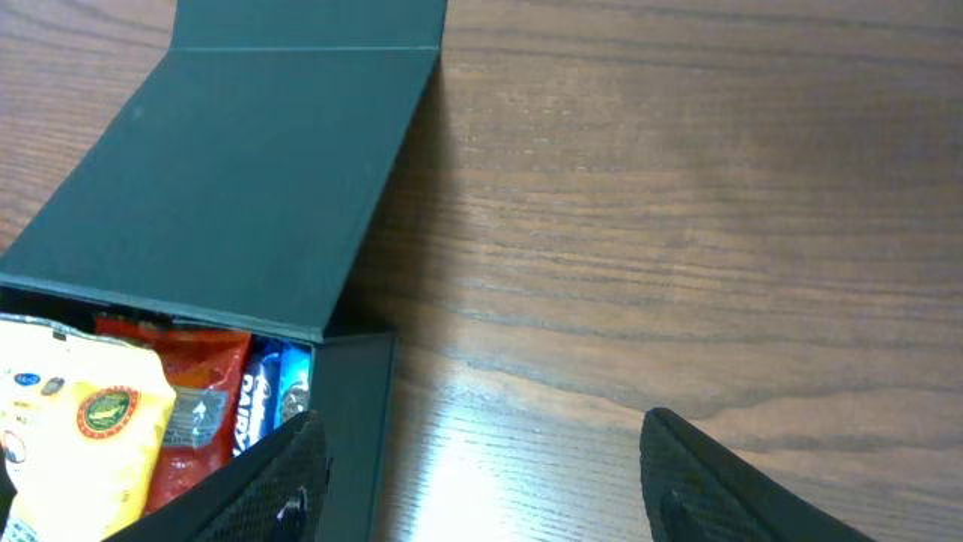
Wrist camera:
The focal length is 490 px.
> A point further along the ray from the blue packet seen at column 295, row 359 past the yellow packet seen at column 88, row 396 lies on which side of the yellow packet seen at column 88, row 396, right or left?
Left.
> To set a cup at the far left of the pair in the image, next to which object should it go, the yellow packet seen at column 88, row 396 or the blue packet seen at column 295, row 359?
The yellow packet.
